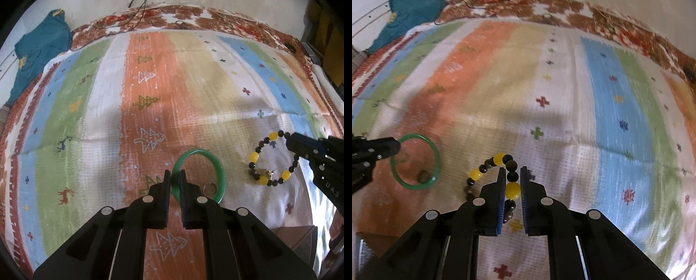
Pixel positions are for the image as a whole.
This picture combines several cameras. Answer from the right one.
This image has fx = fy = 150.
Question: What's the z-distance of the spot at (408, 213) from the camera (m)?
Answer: The estimated depth of the spot at (408, 213) from the camera is 0.14 metres.

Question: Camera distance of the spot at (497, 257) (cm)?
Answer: From where the picture was taken, the spot at (497, 257) is about 13 centimetres away.

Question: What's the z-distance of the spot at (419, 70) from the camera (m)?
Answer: The spot at (419, 70) has a depth from the camera of 0.26 metres.

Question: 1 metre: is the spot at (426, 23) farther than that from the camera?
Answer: No

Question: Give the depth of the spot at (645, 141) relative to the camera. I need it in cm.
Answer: The spot at (645, 141) sits 20 centimetres from the camera.

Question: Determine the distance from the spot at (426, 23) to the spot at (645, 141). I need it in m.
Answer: The real-world distance between the spot at (426, 23) and the spot at (645, 141) is approximately 0.86 metres.

